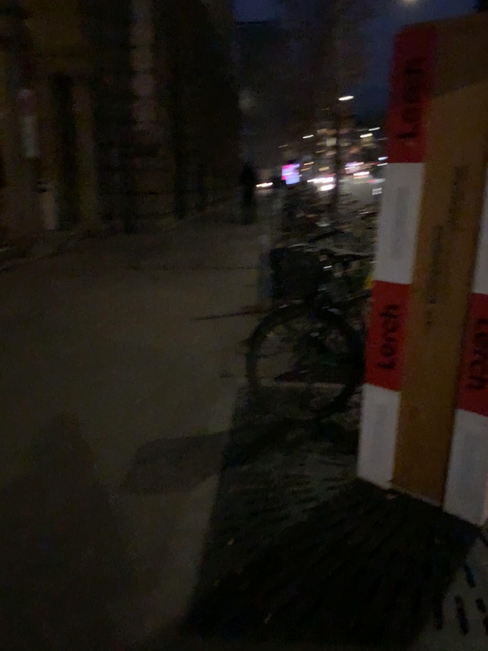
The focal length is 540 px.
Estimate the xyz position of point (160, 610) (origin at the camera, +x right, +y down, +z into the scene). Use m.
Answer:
(-0.28, 0.99, 1.82)

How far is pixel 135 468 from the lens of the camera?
8.69 ft

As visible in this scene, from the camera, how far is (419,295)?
7.65 ft

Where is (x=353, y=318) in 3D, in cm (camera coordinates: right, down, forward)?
(67, 0, 326)

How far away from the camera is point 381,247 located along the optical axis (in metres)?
2.38

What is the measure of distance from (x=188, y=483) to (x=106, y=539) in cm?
51

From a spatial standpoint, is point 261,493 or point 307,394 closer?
point 261,493

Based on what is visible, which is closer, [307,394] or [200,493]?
[200,493]

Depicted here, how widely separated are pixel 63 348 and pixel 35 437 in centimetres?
146

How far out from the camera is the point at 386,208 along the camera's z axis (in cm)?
233

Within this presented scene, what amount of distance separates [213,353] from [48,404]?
4.54 ft

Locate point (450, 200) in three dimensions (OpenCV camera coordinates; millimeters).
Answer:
(839, -476, 2184)

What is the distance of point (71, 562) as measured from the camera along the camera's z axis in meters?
2.01

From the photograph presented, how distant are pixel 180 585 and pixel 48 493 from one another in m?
0.83

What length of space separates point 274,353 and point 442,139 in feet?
7.86

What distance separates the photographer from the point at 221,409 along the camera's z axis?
3.33 metres

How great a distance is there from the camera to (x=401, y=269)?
2354mm

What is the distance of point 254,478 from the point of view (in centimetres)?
263

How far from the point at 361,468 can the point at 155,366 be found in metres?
1.81

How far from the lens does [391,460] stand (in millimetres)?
2551
